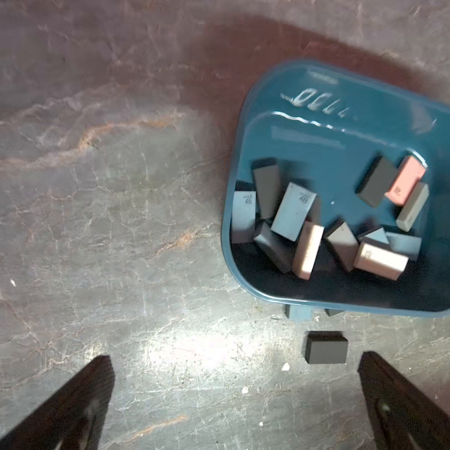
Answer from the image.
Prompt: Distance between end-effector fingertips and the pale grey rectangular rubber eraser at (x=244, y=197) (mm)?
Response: 151mm.

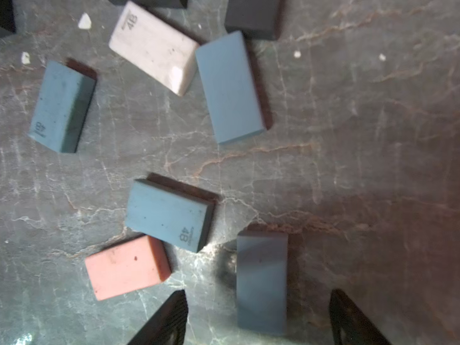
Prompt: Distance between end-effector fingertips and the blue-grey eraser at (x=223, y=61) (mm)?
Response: 107mm.

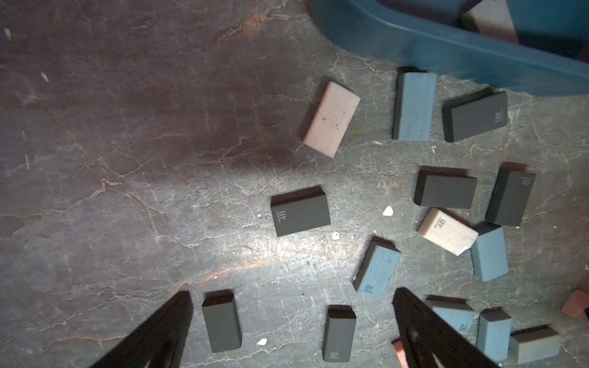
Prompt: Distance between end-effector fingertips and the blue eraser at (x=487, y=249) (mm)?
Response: 191mm.

